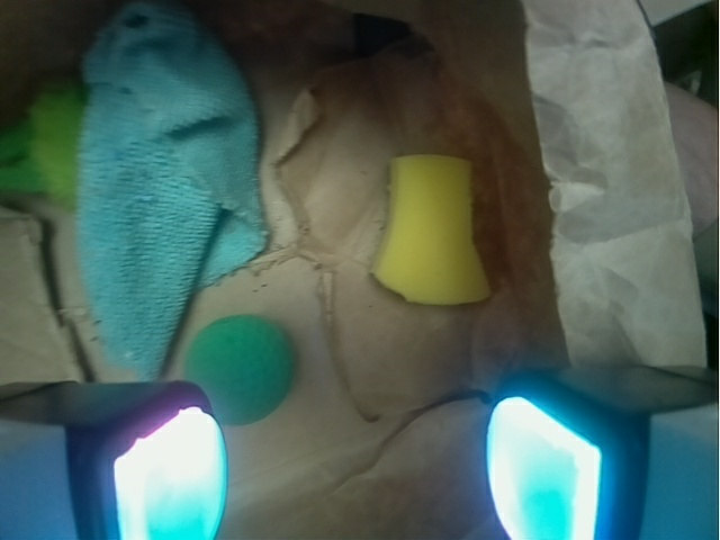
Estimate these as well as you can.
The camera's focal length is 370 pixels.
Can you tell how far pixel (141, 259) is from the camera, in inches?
4.8 in

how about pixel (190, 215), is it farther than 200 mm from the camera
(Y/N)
N

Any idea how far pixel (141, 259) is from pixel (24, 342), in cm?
6.8 cm

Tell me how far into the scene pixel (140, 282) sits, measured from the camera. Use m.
0.124 m

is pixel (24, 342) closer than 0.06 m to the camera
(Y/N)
N

